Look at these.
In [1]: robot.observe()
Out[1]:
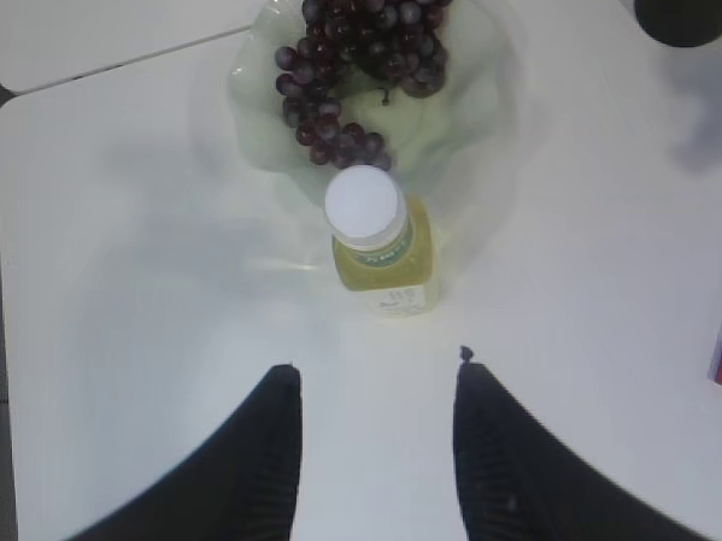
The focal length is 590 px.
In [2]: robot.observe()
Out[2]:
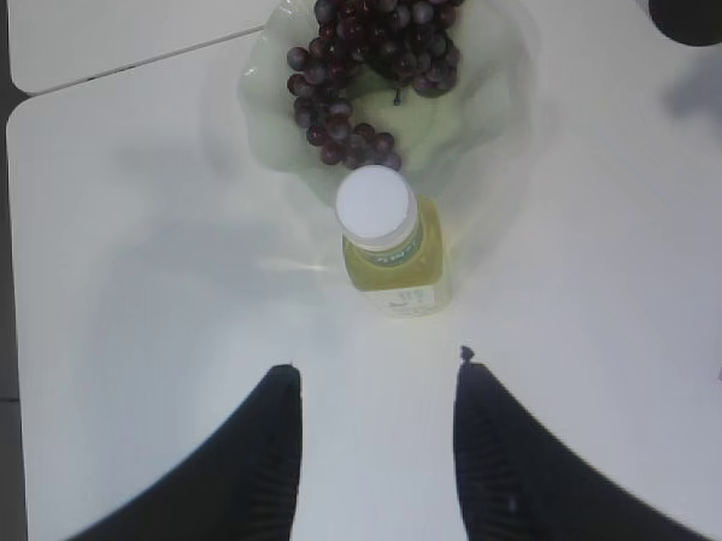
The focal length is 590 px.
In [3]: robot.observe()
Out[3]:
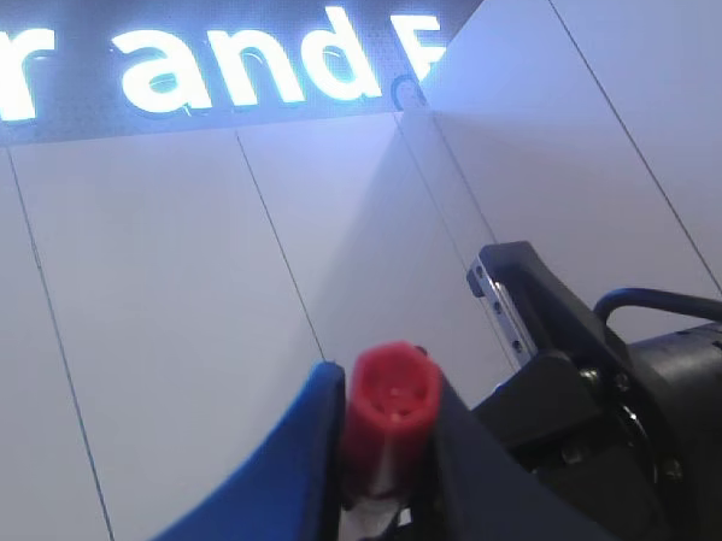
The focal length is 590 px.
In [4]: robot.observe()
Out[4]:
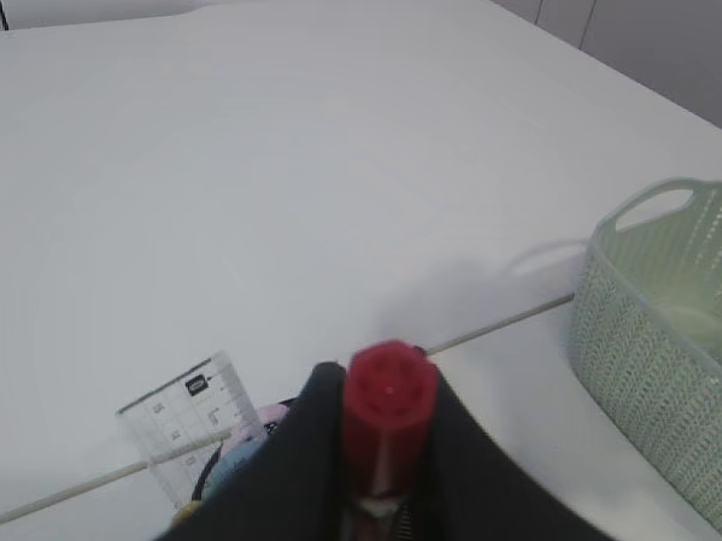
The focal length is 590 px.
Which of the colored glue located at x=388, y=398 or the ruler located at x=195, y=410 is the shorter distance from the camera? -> The colored glue
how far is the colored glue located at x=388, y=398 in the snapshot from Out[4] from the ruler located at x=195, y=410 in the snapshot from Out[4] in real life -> 89 mm
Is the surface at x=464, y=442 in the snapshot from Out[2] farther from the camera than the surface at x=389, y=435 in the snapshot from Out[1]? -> No
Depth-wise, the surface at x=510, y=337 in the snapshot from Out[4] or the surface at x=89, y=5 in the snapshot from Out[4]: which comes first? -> The surface at x=510, y=337 in the snapshot from Out[4]
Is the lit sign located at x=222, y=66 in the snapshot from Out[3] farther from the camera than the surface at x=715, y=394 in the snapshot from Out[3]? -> Yes
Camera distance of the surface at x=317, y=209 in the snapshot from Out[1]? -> 510 mm
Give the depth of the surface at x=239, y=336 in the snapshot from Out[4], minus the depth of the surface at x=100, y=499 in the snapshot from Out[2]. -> -137 mm
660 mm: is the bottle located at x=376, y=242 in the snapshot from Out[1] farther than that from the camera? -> No
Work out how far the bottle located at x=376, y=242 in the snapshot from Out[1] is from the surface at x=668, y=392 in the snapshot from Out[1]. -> 276 mm
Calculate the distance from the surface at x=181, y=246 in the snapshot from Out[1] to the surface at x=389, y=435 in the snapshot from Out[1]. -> 242 mm
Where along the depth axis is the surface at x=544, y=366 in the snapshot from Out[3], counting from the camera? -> 167 mm
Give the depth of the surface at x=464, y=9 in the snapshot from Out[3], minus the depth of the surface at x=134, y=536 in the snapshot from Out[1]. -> 2602 mm
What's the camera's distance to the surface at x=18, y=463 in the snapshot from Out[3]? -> 803 mm
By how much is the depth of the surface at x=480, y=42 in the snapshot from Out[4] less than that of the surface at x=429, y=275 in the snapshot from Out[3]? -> 530 mm
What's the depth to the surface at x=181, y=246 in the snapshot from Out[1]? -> 525 mm
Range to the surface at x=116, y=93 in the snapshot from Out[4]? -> 562 mm
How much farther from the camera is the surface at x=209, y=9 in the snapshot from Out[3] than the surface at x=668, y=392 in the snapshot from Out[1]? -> 1543 mm
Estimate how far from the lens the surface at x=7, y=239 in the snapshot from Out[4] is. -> 406 mm
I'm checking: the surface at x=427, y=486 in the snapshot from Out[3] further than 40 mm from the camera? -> Yes
